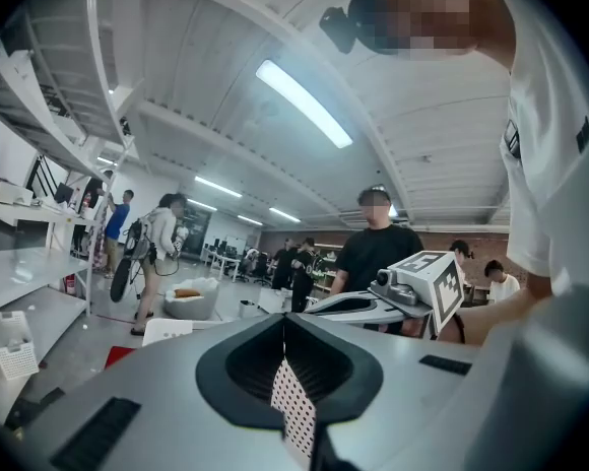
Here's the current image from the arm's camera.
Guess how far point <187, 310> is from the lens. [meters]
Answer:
1.70 metres
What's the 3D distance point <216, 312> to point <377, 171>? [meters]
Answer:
3.86 metres
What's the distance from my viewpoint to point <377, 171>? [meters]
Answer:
2.51 metres
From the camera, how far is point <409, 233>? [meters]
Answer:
0.92 metres
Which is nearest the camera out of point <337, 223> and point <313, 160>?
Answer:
Point <313, 160>
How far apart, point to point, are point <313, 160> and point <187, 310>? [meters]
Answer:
3.18 metres
